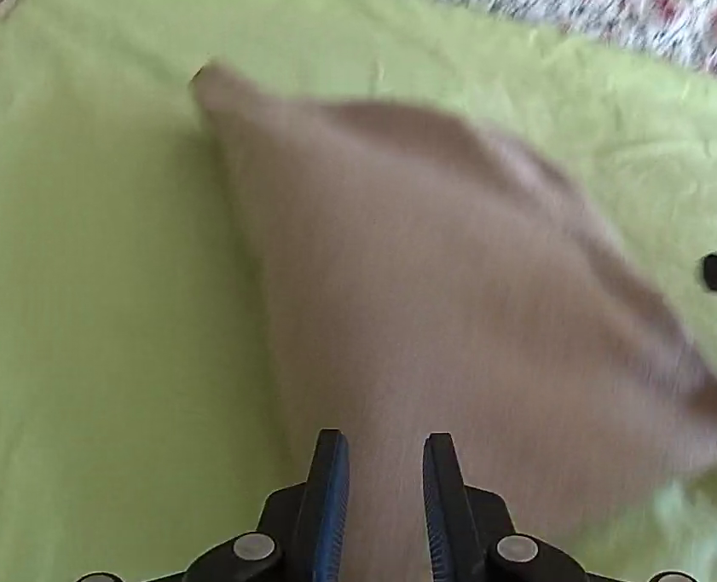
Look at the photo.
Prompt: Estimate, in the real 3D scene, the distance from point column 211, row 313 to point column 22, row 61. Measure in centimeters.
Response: Looks like 33.3 centimeters.

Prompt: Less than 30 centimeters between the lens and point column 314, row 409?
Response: yes

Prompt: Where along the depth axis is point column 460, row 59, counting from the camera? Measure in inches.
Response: That's 19.9 inches.

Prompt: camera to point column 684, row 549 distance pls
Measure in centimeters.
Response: Approximately 19.9 centimeters.

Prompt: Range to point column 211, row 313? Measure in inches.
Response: The depth is 9.7 inches.

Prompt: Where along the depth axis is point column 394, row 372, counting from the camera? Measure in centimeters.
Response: I'd say 18.7 centimeters.

